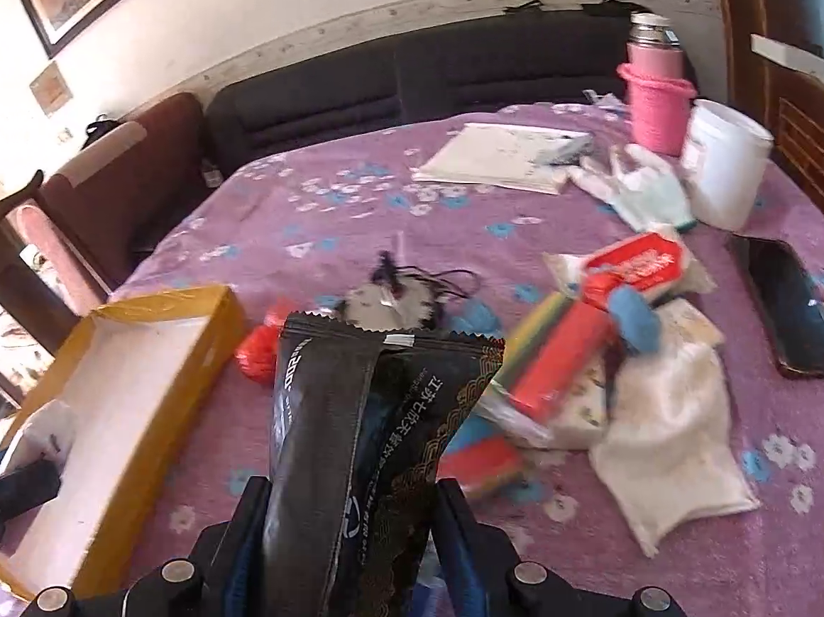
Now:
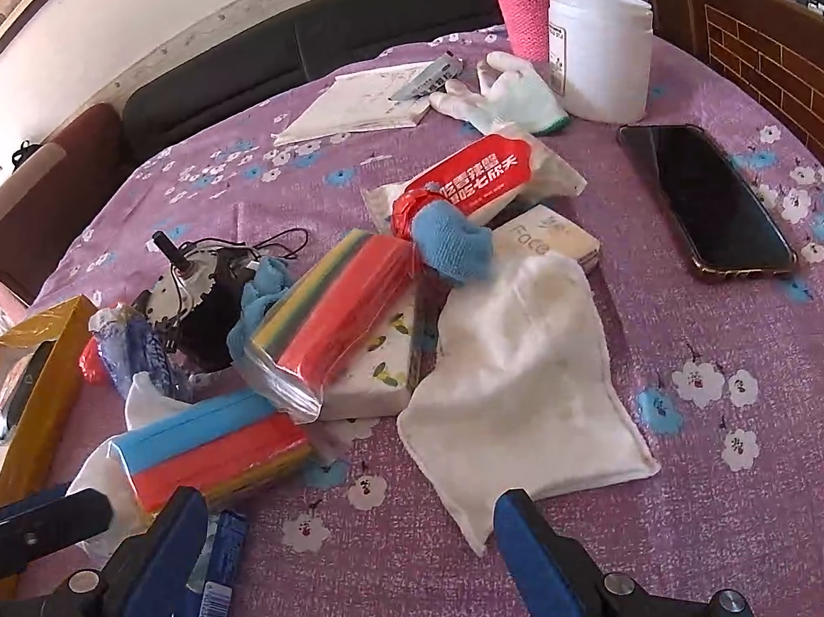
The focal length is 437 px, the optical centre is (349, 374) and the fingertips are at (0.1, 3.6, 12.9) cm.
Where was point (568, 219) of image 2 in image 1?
[701, 313]
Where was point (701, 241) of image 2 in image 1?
[787, 345]
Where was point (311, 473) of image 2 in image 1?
[513, 490]
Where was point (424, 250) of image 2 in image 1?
[620, 325]
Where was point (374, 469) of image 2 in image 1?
[566, 490]
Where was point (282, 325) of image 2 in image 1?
[510, 364]
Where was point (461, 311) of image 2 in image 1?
[638, 376]
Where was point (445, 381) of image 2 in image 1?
[630, 427]
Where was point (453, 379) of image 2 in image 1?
[636, 427]
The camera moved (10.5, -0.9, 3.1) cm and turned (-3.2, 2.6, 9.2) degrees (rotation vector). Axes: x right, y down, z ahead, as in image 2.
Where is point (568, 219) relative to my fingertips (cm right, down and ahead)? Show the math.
In image 1: (701, 313)
Lens distortion: too large to triangulate
Depth by eye: about 20.0 cm
Right of the camera: about 11.6 cm
Down from the camera: about -8.2 cm
From the fingertips = (right, down, depth) - fingertips = (11.6, -8.2, 20.0) - (0.1, 3.6, 12.9) = (11.5, -11.8, 7.1) cm
Would the fingertips close on that exact spot? no
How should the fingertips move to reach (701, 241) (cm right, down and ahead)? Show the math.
In image 1: (787, 345)
Lens distortion: too large to triangulate
Depth by eye: about 17.0 cm
Right of the camera: about 19.0 cm
Down from the camera: about -7.2 cm
From the fingertips = (right, down, depth) - fingertips = (19.0, -7.2, 17.0) - (0.1, 3.6, 12.9) = (18.9, -10.8, 4.1) cm
Would the fingertips close on that exact spot? no
